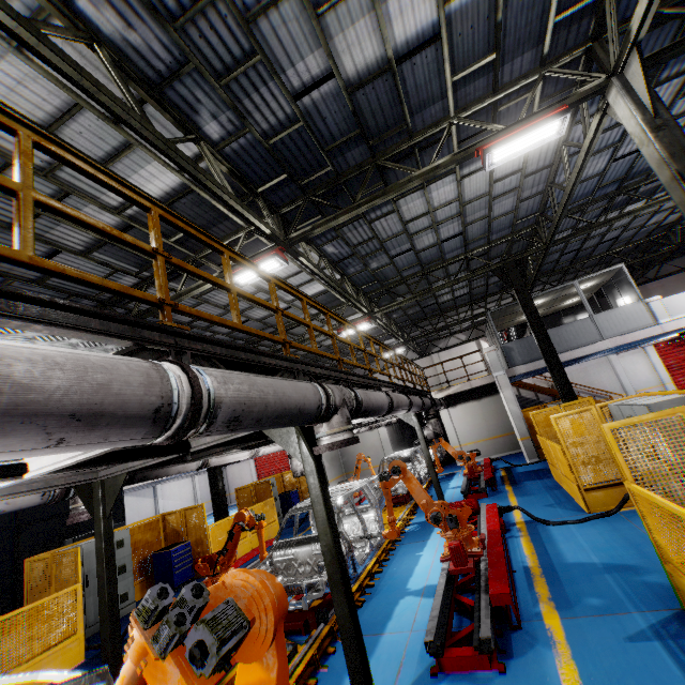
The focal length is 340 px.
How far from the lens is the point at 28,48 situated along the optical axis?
3.89 meters

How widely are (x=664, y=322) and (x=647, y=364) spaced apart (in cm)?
1238

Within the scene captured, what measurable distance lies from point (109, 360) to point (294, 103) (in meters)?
6.60

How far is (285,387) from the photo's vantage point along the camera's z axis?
10.3 ft

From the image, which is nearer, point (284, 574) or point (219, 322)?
point (219, 322)

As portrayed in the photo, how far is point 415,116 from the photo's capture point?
7.52 metres

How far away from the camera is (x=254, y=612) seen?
1.72m

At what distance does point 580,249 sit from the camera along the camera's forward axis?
1788 centimetres

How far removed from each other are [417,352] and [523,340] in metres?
10.9

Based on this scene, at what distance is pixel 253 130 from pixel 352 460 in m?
19.5

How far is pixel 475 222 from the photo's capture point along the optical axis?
1237cm

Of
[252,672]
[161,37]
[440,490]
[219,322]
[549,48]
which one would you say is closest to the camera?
[252,672]

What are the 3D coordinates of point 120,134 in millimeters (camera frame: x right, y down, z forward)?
(-3994, -3744, 6160)

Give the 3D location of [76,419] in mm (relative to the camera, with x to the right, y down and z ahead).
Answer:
(-1157, 333, 1489)

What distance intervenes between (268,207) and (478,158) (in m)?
5.87

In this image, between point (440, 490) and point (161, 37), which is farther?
point (440, 490)

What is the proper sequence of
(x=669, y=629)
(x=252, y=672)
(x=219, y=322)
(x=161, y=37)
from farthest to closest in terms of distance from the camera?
(x=161, y=37)
(x=669, y=629)
(x=219, y=322)
(x=252, y=672)

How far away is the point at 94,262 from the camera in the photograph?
916 centimetres

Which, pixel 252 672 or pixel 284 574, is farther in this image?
pixel 284 574

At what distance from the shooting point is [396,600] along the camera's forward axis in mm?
6281

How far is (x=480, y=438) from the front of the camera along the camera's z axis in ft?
64.3

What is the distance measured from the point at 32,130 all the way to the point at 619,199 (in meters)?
18.0

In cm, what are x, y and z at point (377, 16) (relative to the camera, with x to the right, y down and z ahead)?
(56, -520, 546)
